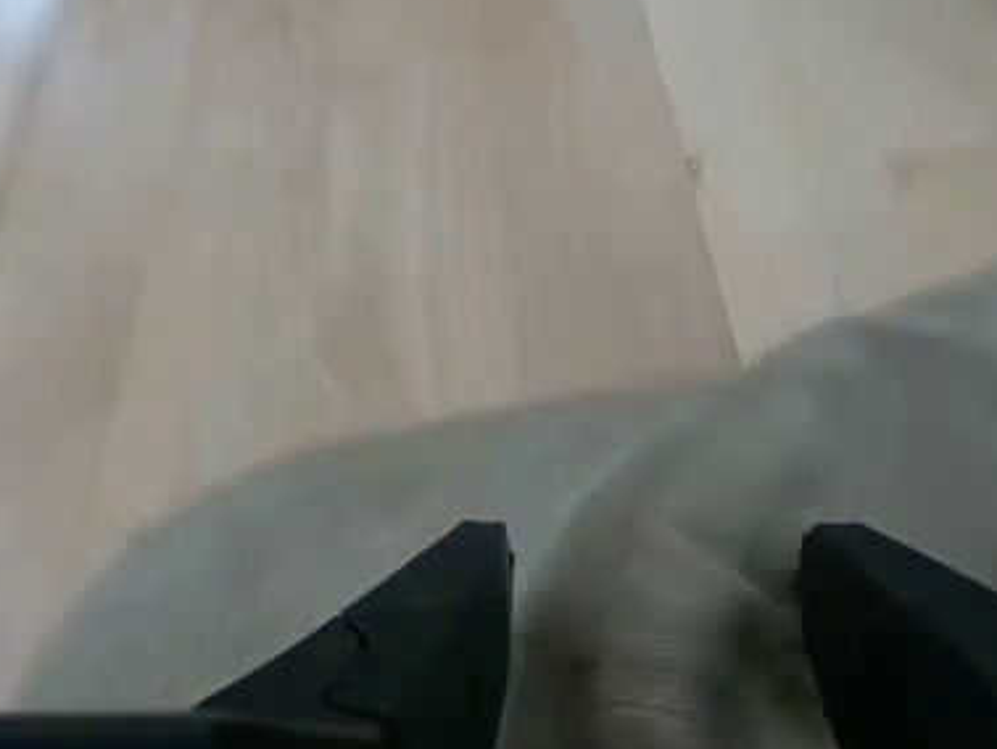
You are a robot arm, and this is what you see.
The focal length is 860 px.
Is the crown at (993, 418) positioned to the left or right of the gripper in this frame?
A. right B. left
Answer: A
How far forward must the end effector still travel before its fingertips come level with the crown at (993, 418)?
A. 15.1 cm B. 4.8 cm C. 8.6 cm
Answer: B
